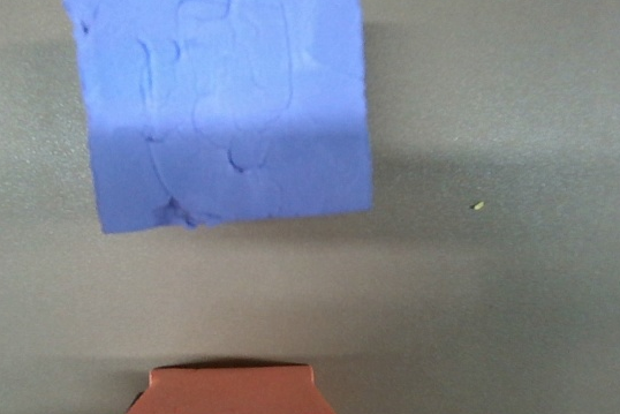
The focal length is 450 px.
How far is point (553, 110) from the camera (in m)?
0.150
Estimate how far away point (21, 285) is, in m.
0.161
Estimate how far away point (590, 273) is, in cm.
16.2
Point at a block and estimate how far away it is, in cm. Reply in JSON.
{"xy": [225, 88], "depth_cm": 9.5}
